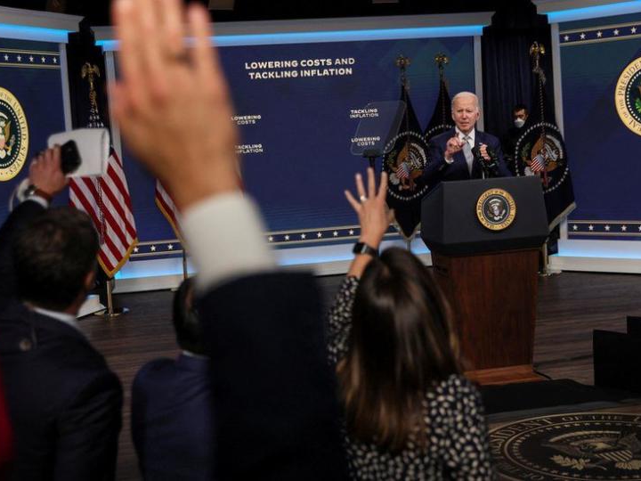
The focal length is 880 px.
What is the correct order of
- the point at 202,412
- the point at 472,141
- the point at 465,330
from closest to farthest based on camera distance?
the point at 202,412, the point at 465,330, the point at 472,141

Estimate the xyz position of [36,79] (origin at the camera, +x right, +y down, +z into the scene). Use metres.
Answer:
(-2.47, -1.40, 7.68)

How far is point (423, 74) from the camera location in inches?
364

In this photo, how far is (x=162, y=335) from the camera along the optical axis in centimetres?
675

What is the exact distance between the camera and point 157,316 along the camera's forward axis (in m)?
7.53

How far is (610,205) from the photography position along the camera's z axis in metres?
8.68

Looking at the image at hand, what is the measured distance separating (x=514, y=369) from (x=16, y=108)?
4744 mm

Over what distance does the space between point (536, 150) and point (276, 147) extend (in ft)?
8.52

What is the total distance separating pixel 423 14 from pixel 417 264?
7.95 m

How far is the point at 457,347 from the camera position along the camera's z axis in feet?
5.39

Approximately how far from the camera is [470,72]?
9.31 meters

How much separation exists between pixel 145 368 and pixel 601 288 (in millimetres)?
6418

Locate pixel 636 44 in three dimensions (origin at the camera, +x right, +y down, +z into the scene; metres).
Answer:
(2.99, -1.85, 8.36)

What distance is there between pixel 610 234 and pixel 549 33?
6.90 ft

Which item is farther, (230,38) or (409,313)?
(230,38)

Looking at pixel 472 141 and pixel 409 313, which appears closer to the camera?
pixel 409 313

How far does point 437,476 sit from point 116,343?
17.4 feet

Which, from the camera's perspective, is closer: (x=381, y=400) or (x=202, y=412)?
(x=381, y=400)

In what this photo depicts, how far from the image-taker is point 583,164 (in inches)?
349

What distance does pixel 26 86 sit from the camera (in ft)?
24.7

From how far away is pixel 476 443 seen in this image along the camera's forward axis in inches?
59.1

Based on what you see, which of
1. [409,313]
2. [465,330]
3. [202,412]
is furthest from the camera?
[465,330]

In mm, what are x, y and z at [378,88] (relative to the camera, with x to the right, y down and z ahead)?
(606, -1579, 9197)
